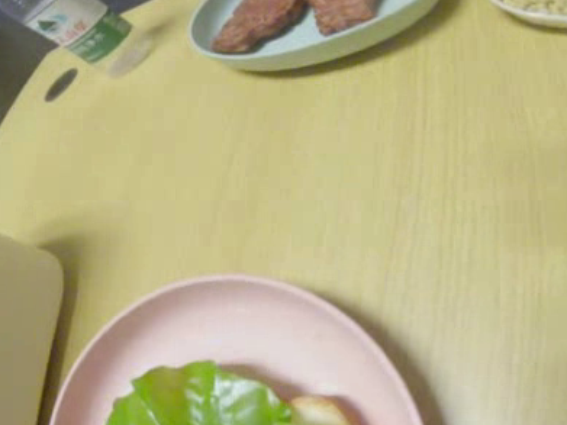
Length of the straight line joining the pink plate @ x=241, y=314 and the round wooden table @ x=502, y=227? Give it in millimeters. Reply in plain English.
About 131 mm apart.
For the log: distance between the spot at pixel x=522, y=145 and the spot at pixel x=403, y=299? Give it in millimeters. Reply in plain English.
My estimate is 111 mm.
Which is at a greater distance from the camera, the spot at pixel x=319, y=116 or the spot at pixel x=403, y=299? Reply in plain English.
The spot at pixel x=319, y=116 is more distant.
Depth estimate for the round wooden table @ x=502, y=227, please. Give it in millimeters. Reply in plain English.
203 mm.
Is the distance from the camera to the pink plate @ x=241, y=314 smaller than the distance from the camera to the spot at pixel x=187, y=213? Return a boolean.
True
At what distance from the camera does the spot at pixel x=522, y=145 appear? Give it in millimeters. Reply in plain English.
Maybe 220 mm.
